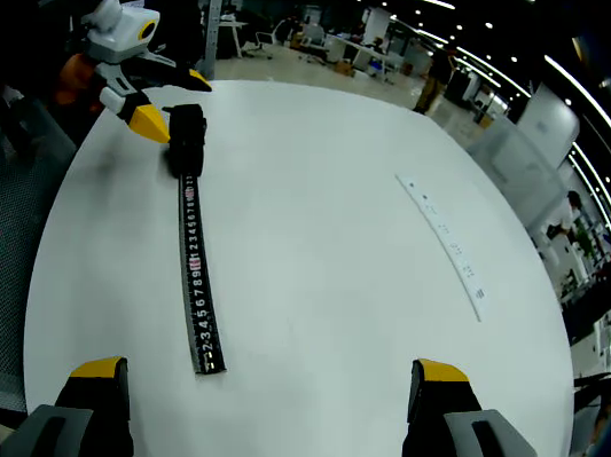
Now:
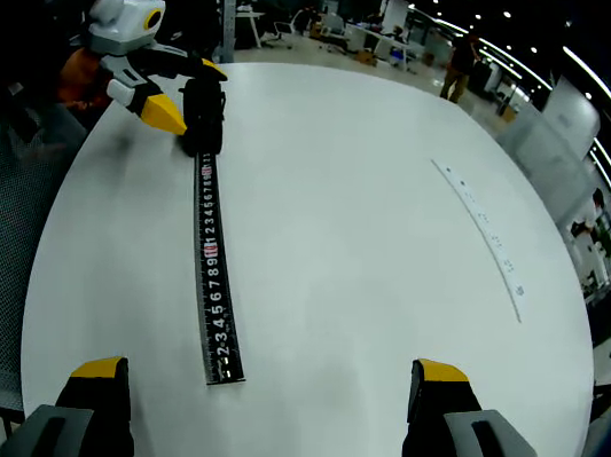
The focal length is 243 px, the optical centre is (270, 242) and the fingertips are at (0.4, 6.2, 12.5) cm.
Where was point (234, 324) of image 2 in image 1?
[216, 325]
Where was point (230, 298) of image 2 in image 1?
[213, 304]
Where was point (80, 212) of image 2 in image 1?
[74, 224]
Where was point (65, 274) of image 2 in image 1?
[62, 283]
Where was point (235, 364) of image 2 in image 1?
[218, 358]
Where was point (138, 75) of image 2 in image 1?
[129, 84]
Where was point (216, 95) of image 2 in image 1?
[198, 122]
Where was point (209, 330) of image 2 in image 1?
[195, 330]
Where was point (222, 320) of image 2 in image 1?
[206, 321]
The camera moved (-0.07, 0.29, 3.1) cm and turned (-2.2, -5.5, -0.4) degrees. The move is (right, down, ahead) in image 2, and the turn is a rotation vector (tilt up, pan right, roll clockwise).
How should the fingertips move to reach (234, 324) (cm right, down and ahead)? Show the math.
Match in image 1: (216, 325)
Lens distortion: too large to triangulate
Depth ≈ 16.1 cm
Right of the camera ≈ -2.5 cm
Down from the camera ≈ 5.8 cm
From the fingertips = (right, down, depth) − fingertips = (-2.5, 5.8, 16.1) − (0.4, 6.2, 12.5) = (-2.9, -0.4, 3.6) cm
Between the fingers? no
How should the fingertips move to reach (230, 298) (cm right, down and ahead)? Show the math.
Match in image 1: (213, 304)
Lens distortion: small
With the camera's turn undone = (213, 304) rotated by (2.2, 5.5, 0.4) degrees = (237, 293)
Shift in x = 237 − 230 = 7 px, too small to triangulate
Depth ≈ 17.2 cm
Right of the camera ≈ -2.9 cm
Down from the camera ≈ 4.1 cm
From the fingertips = (right, down, depth) − fingertips = (-2.9, 4.1, 17.2) − (0.4, 6.2, 12.5) = (-3.3, -2.1, 4.7) cm
Between the fingers? no
